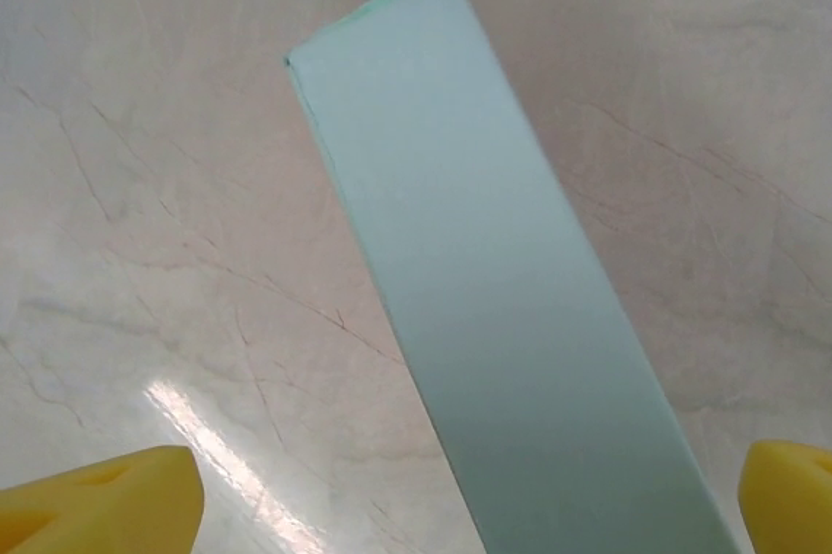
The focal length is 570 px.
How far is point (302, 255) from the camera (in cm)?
22.6
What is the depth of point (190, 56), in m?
0.248
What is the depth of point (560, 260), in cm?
11.0
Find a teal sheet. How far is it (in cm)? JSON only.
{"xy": [590, 505], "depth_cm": 10.2}
